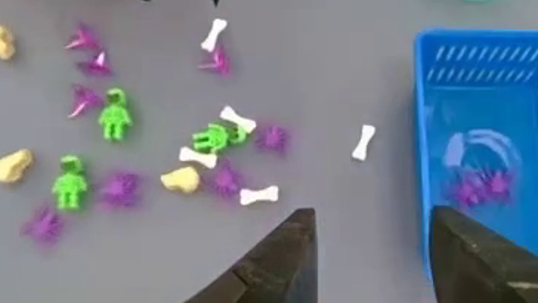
Question: In a mirror-image copy of the picture, is the white bone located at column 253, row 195 farther left than the purple spider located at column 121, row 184?
Answer: yes

Question: If the white bone is pushed straight away from the purple spider, which way does the white bone slide in the image, right or left?
Answer: right

Question: Turn this picture through a half turn: is the blue tray located at column 509, row 95 then on the left or right of it?
Answer: left

